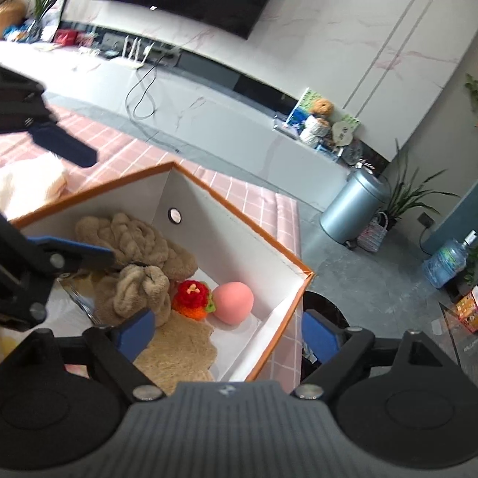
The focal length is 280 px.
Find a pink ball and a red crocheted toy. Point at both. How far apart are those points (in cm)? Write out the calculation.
Pink ball: pixel (234, 300), depth: about 30.7 cm
Red crocheted toy: pixel (192, 295), depth: about 28.2 cm
Gap across the image: about 4.5 cm
Depth gap = 30.7 - 28.2 = 2.5 cm
Straight-line distance = sqrt(gap across the image^2 + depth gap^2) = sqrt(4.5^2 + 2.5^2) = 5.1 cm
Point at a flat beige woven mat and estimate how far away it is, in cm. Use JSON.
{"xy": [178, 349], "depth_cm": 23.7}
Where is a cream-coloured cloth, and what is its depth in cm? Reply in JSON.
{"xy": [24, 184], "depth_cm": 31.6}
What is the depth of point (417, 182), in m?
1.591
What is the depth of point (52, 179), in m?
0.325
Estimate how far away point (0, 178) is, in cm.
29.7
